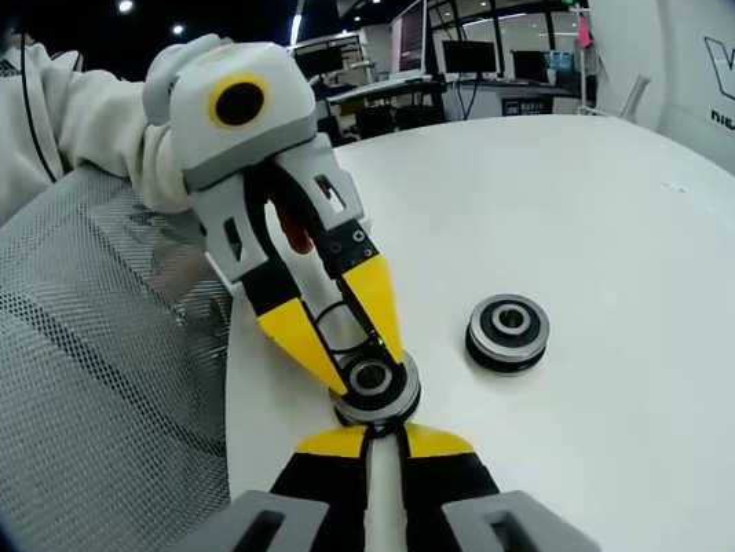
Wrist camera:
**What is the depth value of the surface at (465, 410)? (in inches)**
The camera is 4.7 inches from the surface at (465, 410).

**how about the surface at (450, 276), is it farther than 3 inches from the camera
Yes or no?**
Yes.

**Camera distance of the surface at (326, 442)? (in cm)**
Around 8.9 centimetres.

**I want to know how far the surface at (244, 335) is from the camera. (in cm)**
About 19.1 centimetres.

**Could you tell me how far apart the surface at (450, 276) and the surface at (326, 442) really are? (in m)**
Roughly 0.138 metres in a straight line.

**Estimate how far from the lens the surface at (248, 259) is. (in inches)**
Looks like 5.0 inches.

